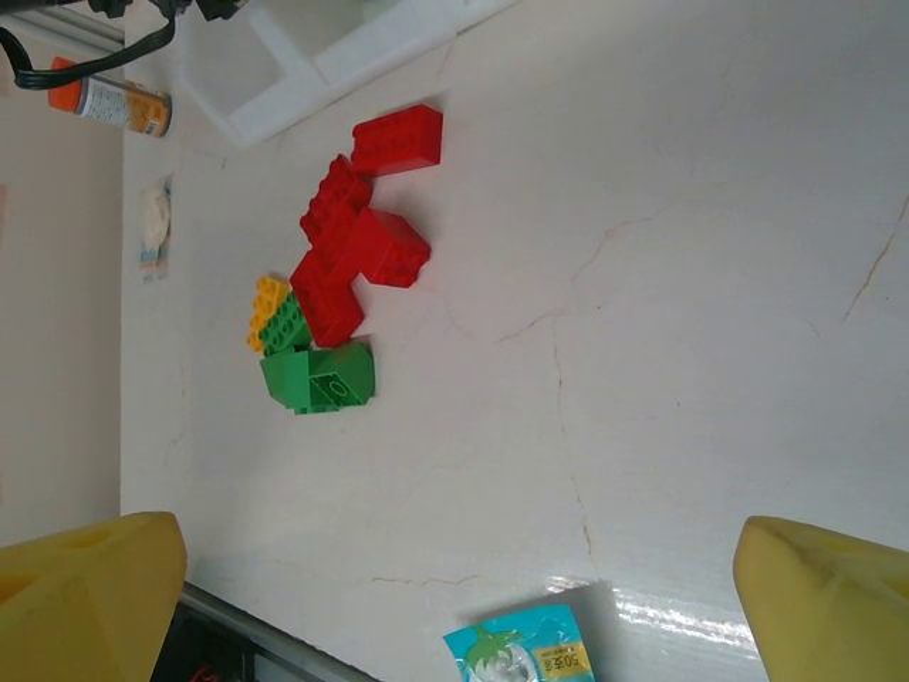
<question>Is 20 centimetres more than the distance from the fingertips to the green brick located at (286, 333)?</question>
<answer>Nope.</answer>
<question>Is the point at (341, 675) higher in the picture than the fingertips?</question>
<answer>Nope.</answer>
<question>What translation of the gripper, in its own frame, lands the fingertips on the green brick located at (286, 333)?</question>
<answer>Left by 12.7 centimetres, down by 10.8 centimetres and forward by 30.2 centimetres.</answer>
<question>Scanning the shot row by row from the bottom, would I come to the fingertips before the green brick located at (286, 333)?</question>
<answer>Yep.</answer>
